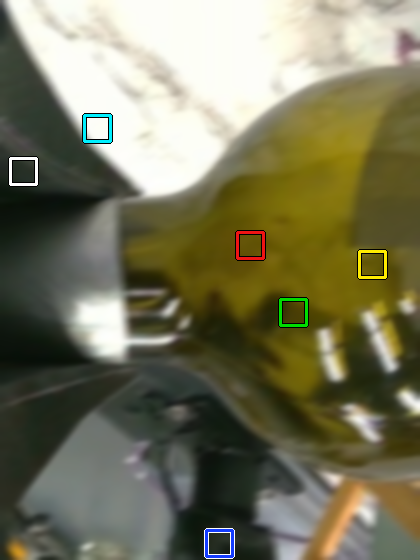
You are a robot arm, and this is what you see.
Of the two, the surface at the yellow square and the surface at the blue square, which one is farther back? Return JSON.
{"answer": "surface at the blue square"}
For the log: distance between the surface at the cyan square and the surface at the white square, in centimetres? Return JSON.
{"answer_cm": 29.1}
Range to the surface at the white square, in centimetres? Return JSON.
{"answer_cm": 8.4}
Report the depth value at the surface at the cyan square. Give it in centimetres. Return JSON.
{"answer_cm": 36.5}
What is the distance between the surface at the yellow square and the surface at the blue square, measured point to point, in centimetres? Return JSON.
{"answer_cm": 49.3}
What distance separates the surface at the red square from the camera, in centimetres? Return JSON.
{"answer_cm": 10.6}
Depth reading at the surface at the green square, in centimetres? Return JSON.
{"answer_cm": 10.3}
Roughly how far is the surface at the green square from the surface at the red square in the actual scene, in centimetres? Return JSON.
{"answer_cm": 1.3}
